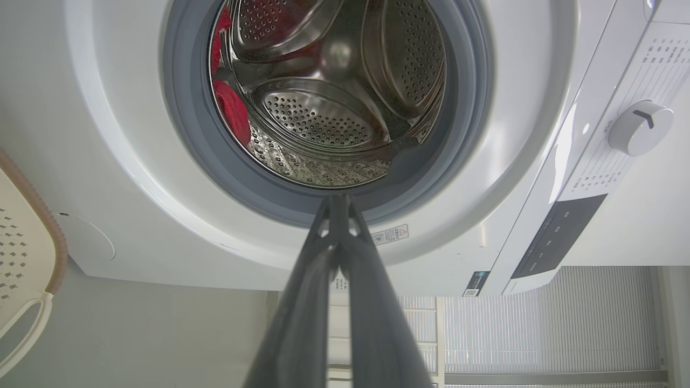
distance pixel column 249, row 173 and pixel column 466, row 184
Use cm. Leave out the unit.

29.0

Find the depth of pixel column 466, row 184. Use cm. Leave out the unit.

32.9

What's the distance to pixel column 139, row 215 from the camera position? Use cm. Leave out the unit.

36.4

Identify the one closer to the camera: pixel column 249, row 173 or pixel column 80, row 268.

pixel column 249, row 173

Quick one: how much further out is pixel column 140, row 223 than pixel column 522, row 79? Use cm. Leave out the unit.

11.5

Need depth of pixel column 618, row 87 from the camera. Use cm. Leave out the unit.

24.3

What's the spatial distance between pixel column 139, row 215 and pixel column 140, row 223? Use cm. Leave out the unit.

1.6

